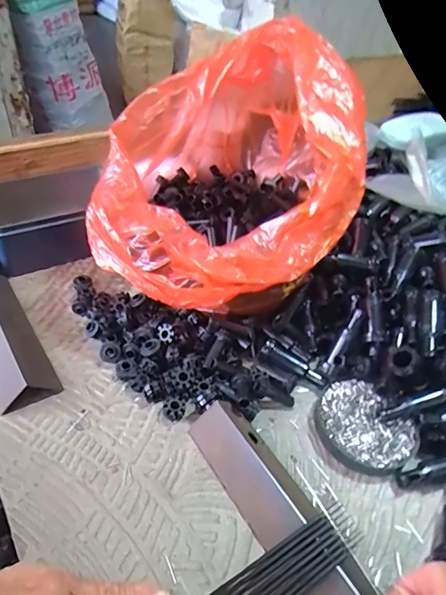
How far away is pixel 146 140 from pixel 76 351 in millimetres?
224

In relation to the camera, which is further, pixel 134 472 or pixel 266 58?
pixel 266 58

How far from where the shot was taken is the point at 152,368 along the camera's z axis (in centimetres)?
36.8

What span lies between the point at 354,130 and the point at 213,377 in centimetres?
25.2

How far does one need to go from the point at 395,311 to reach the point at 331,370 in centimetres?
9.4

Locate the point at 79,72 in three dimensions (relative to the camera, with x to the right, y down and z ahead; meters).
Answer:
(-0.687, -1.076, 2.034)

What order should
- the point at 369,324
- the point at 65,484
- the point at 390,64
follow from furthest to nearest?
the point at 390,64
the point at 369,324
the point at 65,484

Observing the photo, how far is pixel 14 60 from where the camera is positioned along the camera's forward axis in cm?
169.2

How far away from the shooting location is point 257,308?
411 mm

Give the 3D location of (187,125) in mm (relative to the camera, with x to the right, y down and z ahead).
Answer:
(-39, -191, 470)

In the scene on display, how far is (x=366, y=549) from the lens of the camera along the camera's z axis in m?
0.30

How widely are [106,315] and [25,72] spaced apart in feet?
6.08

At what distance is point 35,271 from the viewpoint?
1.529ft

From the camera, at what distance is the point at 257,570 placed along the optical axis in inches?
10.30

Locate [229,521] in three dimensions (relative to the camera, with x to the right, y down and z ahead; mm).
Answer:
(5, 159, 301)

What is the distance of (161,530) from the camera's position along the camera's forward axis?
29.1cm

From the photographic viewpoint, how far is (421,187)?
48.0cm

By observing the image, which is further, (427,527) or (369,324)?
(369,324)

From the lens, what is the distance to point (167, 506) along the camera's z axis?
304 mm

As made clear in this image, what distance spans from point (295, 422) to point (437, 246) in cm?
24.8

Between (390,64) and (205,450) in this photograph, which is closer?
(205,450)

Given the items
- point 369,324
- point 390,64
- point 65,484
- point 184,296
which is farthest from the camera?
point 390,64

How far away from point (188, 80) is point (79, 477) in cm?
38.3
